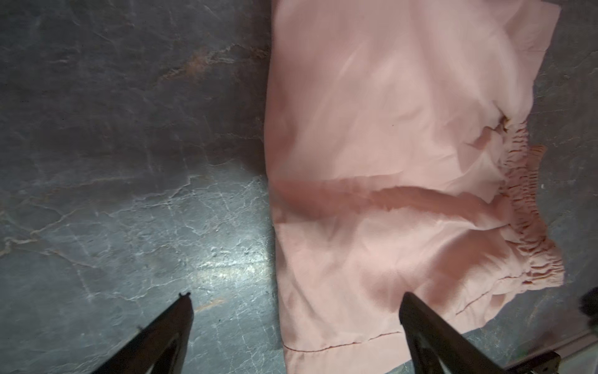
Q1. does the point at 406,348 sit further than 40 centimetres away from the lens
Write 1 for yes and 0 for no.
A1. 0

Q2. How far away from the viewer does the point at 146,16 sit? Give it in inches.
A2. 5.2 inches, roughly.

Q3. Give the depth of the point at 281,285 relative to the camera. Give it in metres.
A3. Roughly 0.152 metres from the viewpoint.

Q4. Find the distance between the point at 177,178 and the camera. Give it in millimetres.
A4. 151 millimetres from the camera.

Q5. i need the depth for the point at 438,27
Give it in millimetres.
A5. Depth: 130 millimetres.

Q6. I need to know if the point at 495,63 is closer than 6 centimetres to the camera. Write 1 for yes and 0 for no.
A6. 0

